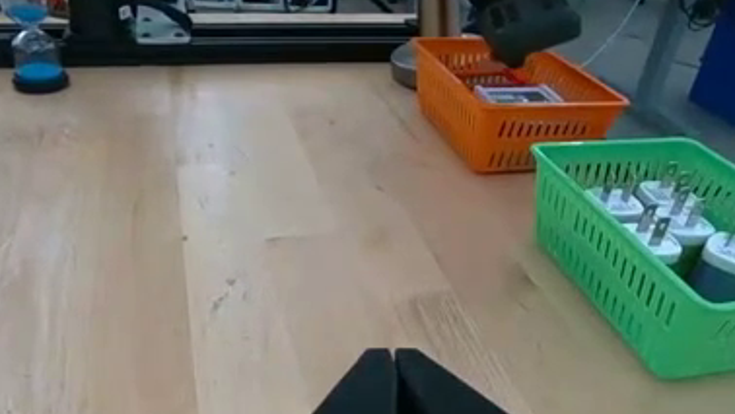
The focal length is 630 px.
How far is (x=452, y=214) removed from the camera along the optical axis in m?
0.41

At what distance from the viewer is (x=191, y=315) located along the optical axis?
0.30 meters

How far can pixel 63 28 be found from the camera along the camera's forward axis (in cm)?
59.4

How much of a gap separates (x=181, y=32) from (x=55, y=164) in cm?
24.9

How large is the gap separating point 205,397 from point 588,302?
0.689 feet

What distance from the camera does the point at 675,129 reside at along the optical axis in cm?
293.0

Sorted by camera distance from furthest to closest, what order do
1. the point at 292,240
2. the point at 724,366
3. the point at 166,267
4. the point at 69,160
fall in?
the point at 69,160, the point at 292,240, the point at 166,267, the point at 724,366

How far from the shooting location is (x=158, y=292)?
31.7cm

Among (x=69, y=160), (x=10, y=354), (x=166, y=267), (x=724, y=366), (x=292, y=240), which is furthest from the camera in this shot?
(x=69, y=160)

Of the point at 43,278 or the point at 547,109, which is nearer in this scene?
the point at 43,278

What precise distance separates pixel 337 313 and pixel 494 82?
0.33 meters

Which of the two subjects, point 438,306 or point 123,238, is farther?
point 123,238

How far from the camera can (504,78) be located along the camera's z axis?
0.58m

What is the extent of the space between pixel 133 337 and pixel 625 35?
13.466 feet

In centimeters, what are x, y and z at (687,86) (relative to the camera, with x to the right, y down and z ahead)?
(166.2, -61.9, 344.0)

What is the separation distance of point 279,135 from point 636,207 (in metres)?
0.26

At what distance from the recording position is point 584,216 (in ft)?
1.09

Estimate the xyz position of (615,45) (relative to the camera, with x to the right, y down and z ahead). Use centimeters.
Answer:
(140.0, -90.5, 374.8)

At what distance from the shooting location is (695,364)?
0.29 meters

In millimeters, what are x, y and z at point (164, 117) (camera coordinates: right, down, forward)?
(-165, -72, 509)

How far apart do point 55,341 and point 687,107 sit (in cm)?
342.2

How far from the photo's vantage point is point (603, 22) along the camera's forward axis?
400.6cm

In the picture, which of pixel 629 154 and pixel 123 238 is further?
pixel 629 154
